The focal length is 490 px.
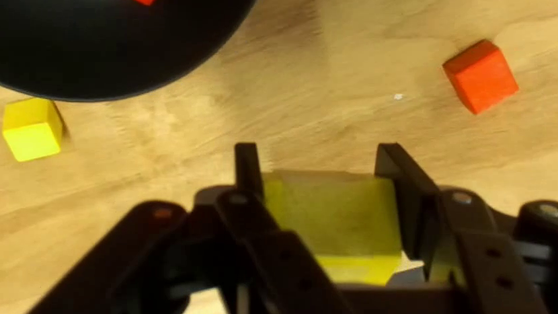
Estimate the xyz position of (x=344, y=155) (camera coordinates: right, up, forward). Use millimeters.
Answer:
(42, 1, 328)

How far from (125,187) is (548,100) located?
0.276 metres

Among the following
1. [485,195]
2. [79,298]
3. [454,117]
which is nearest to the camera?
[79,298]

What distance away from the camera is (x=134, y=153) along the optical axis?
0.311m

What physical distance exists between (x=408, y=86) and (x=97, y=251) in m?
0.245

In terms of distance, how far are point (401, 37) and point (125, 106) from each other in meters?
0.169

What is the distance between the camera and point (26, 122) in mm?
273

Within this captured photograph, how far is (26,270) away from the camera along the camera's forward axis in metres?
0.351

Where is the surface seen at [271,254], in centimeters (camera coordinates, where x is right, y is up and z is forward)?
(-0.2, -1.9, 9.7)

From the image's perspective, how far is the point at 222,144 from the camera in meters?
0.314

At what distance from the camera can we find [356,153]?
0.328 metres

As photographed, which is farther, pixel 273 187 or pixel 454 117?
pixel 454 117

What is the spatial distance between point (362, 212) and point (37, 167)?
240 mm

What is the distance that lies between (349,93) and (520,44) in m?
0.101

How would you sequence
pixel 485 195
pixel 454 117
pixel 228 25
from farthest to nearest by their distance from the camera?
pixel 485 195 > pixel 454 117 > pixel 228 25

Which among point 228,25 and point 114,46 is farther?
point 114,46

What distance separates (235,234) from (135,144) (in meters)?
0.218

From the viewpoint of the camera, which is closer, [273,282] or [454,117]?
[273,282]

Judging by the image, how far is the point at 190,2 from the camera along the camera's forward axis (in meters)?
0.239

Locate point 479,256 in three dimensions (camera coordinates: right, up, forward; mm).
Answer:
(39, -19, 100)

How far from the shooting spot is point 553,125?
0.332 m

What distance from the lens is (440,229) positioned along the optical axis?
119 millimetres

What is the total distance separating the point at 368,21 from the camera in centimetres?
28.3
